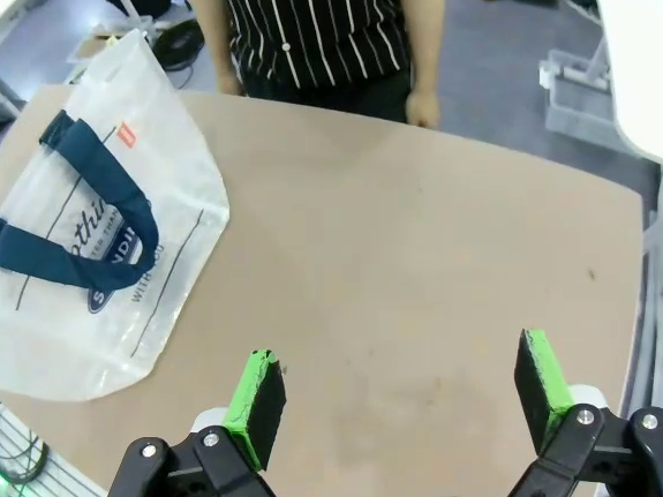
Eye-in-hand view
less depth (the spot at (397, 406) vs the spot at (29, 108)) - the spot at (397, 406)
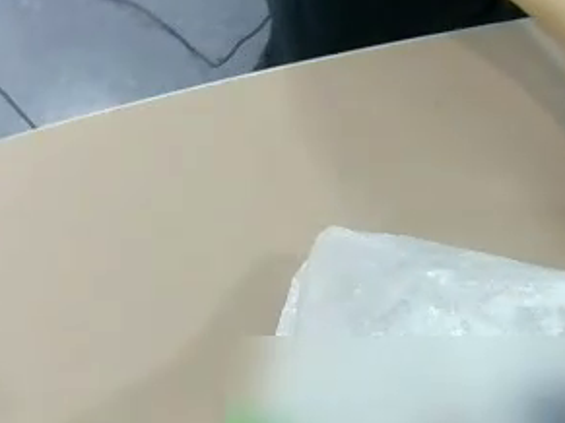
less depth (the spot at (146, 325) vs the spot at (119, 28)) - the spot at (146, 325)
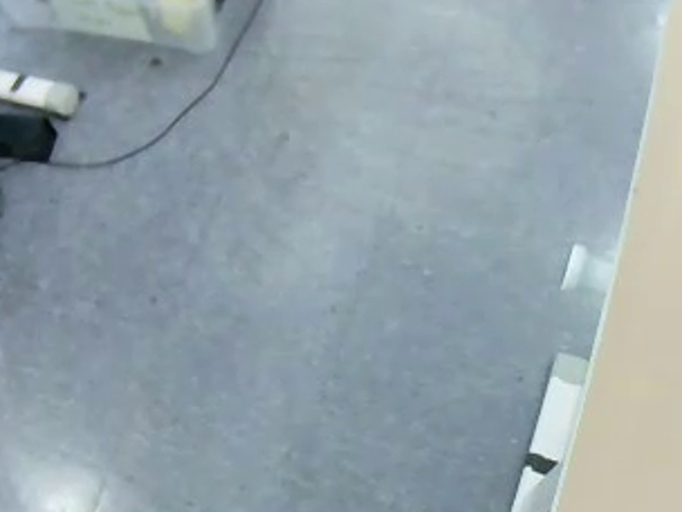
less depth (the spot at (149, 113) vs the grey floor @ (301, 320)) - the grey floor @ (301, 320)
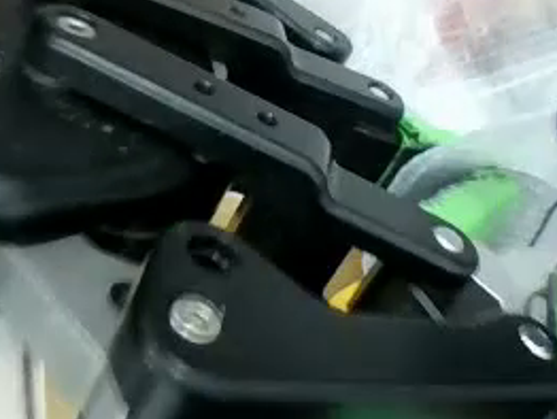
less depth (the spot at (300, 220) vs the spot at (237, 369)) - the spot at (237, 369)
